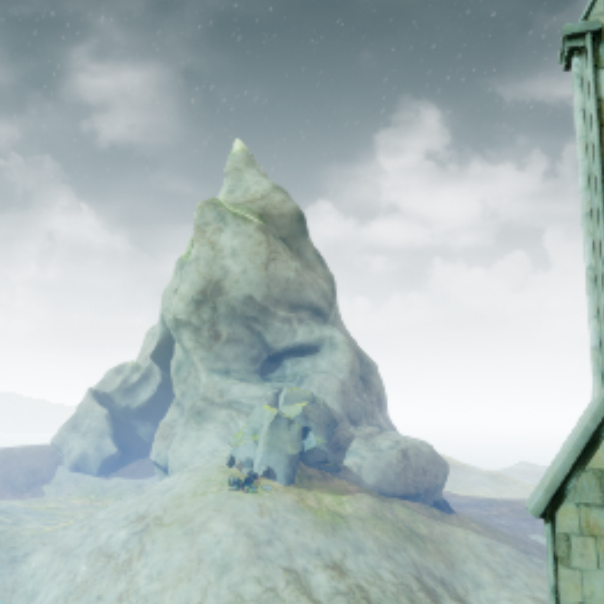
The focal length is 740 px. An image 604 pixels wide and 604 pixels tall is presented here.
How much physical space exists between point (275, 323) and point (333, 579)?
893 inches

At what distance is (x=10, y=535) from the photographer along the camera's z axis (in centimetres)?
4217

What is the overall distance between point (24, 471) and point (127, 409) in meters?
11.3

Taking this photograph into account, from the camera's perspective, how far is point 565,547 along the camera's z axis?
10239 millimetres

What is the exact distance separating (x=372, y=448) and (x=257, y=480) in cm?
932

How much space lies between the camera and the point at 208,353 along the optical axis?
178 ft

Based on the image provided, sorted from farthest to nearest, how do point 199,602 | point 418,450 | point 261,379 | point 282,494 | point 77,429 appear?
point 77,429 → point 261,379 → point 418,450 → point 282,494 → point 199,602

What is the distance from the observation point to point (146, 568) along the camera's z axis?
36.4 m

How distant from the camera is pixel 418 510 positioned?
47372 millimetres

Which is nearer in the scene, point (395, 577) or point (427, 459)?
point (395, 577)

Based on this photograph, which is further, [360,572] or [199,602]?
[360,572]

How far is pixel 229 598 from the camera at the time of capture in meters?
34.2

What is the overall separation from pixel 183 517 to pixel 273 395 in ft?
43.2

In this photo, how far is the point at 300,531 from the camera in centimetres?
3884

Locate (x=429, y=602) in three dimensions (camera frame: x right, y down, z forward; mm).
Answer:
(5907, 15074, 39031)

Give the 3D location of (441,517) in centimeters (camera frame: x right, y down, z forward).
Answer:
(803, 1337, 4844)

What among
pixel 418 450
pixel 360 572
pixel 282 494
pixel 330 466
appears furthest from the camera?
pixel 418 450

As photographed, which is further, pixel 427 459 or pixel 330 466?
pixel 427 459

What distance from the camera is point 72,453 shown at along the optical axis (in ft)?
214

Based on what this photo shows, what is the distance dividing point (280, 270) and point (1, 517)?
27.1 m

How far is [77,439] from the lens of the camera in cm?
6591

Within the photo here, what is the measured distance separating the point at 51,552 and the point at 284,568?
13834mm

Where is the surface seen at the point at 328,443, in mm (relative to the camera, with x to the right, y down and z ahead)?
(1166, 9022, 48299)
